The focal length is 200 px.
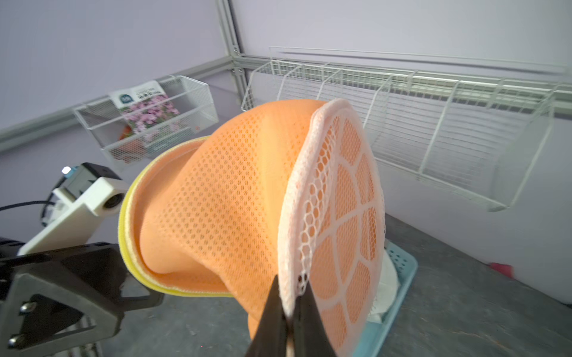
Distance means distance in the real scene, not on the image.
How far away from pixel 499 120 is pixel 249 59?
63.6 centimetres

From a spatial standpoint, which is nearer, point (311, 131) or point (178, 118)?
point (311, 131)

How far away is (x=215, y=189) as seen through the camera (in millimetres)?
103

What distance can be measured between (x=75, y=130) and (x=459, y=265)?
0.97 m

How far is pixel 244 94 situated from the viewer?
30.12 inches

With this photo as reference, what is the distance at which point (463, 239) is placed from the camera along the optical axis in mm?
485

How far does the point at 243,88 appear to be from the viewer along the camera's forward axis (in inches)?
29.76

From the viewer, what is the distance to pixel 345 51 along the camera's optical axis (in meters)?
0.45

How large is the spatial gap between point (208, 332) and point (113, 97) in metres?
0.56

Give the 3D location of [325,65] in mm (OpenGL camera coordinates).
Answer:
(93, 246, -490)

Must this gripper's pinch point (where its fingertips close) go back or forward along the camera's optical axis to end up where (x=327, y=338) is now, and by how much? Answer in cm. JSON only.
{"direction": "back", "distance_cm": 3.2}

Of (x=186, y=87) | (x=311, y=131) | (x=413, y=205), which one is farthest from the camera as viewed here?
(x=186, y=87)

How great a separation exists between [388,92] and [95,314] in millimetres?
513

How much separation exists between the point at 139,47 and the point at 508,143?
811 millimetres

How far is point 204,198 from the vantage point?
0.331ft

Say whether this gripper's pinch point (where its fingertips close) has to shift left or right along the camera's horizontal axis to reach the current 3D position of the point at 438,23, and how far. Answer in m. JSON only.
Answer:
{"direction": "right", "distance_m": 0.241}

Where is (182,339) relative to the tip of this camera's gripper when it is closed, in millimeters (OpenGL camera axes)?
(-235, -294, -351)

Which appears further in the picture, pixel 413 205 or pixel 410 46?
pixel 413 205

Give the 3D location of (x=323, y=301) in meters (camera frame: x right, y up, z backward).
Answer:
(0.018, -0.061, -0.102)

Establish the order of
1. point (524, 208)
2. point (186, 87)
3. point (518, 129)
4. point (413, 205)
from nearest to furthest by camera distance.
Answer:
point (518, 129) → point (524, 208) → point (413, 205) → point (186, 87)

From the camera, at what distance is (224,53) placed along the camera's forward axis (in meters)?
0.69

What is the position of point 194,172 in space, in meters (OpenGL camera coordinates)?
(-0.048, 0.000, -0.104)

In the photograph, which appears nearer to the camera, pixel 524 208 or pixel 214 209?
pixel 214 209

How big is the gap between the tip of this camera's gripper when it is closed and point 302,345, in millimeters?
36

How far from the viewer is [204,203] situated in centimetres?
10.0

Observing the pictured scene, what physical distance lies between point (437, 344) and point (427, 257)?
6.93 inches

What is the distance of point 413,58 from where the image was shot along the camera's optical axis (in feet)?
1.20
